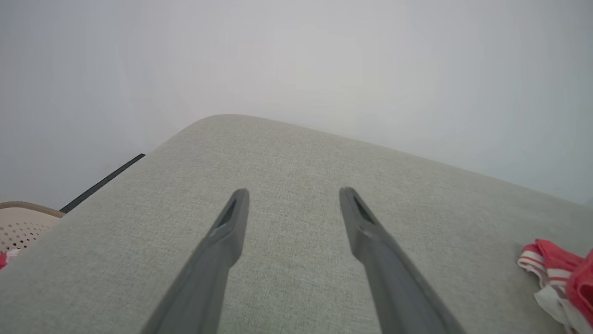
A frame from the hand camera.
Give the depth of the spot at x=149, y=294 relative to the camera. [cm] ~16.7 cm
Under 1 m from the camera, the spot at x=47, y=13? yes
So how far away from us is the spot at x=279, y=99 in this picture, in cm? ~57.9 cm
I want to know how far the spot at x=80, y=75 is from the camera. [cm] ~54.9 cm
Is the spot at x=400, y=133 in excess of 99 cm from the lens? no
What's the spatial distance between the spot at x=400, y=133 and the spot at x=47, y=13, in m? ~0.852 m
